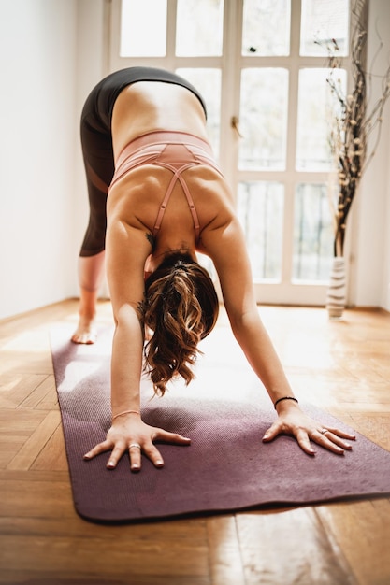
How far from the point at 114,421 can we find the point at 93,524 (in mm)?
365

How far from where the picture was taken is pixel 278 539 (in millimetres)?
890

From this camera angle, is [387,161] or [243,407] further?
[387,161]

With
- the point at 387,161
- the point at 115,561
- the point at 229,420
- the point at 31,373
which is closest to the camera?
the point at 115,561

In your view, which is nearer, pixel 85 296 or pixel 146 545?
pixel 146 545

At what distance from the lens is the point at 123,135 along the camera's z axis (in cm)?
183

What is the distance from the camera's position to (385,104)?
419cm

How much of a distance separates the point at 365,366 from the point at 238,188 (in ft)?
8.28

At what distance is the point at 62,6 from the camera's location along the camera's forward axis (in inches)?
156

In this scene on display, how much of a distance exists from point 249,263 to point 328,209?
3.13 metres

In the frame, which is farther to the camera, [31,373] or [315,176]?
[315,176]

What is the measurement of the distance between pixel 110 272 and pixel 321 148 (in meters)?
3.37

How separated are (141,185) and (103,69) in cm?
329

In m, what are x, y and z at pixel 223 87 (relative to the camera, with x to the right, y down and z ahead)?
(0.23, -1.65, 4.33)

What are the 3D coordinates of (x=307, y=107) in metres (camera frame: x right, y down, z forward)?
(0.91, -1.49, 4.35)

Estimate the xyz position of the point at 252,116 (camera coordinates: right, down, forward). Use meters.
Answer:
(0.47, -1.44, 4.38)

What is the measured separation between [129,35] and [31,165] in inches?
64.4

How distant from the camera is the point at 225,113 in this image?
4348mm

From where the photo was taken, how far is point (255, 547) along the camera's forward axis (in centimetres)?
87

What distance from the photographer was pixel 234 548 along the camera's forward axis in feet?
2.83

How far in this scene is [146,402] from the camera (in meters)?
1.67

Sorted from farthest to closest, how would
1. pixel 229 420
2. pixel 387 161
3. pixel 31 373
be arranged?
pixel 387 161
pixel 31 373
pixel 229 420

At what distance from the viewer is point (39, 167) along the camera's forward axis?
3.65m
